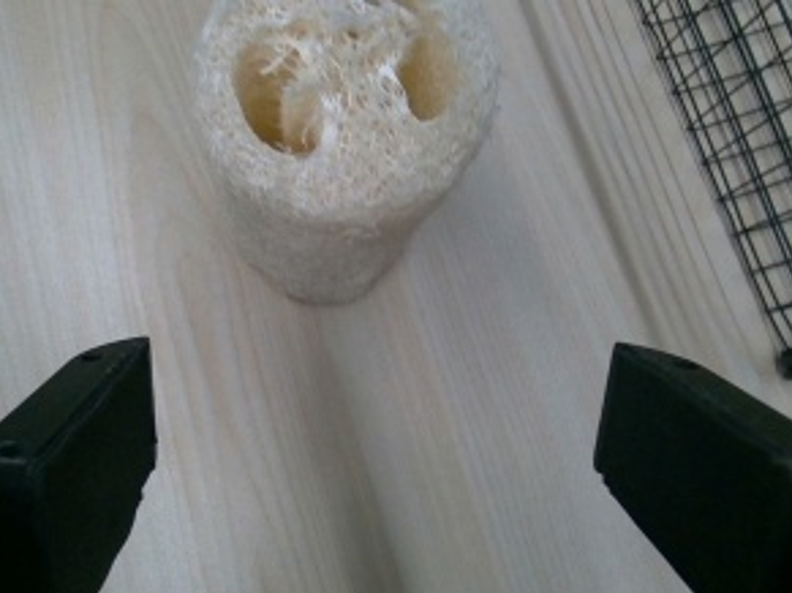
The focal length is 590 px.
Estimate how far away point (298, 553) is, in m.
0.18
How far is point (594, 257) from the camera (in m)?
0.19
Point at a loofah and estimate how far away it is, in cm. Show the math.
Position in the image: (349, 85)
Edge pixels: (210, 150), (474, 150)
Apparent size = 474 − 210 = 264 px
Actual size ≈ 5.3 cm
Distance = focal length × actual size ÷ apparent size = 590 × 5.3 ÷ 264 = 11.8 cm
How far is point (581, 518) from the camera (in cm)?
17.9
